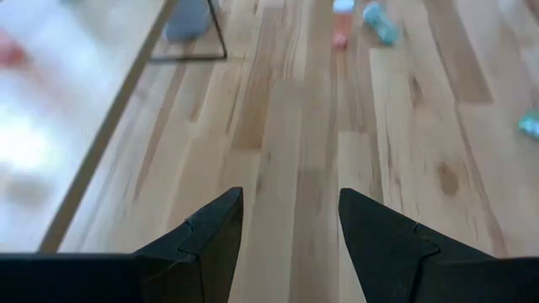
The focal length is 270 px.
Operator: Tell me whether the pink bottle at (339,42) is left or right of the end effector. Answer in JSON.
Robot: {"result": "right"}
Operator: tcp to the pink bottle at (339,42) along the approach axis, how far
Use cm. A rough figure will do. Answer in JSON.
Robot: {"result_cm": 33}
